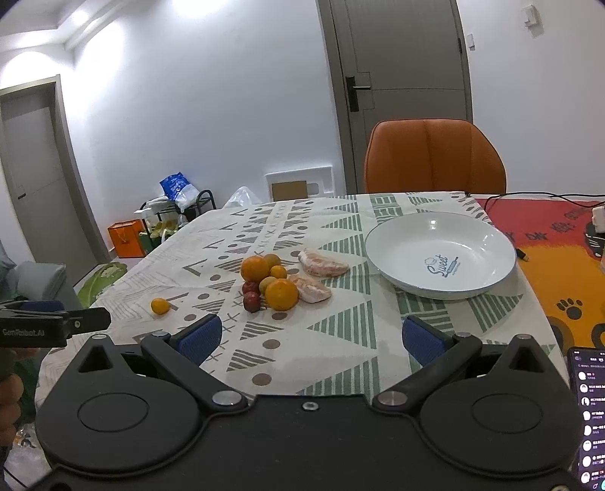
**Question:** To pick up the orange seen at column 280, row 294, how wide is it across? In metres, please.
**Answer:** 0.040 metres

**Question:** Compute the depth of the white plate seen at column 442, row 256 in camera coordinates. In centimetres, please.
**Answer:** 37.1 centimetres

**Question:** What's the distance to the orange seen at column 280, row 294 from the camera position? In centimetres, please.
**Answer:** 32.7 centimetres

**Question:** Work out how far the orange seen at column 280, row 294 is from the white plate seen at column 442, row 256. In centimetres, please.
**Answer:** 23.0 centimetres

